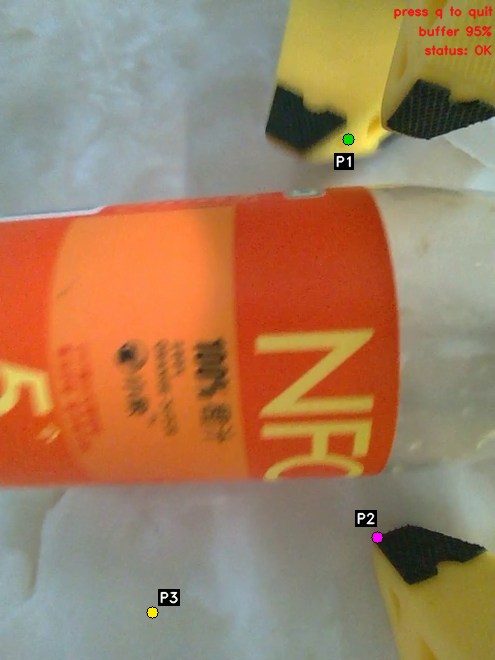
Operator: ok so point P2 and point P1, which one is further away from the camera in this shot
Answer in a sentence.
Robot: Of point P2 and point P1, the more distant from the viewpoint is point P1.
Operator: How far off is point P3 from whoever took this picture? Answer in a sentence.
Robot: From the lens, point P3 is about 9.5 cm away.
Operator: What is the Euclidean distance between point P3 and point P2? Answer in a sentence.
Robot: Taking depth into account, point P3 and point P2 are 5.6 cm apart.
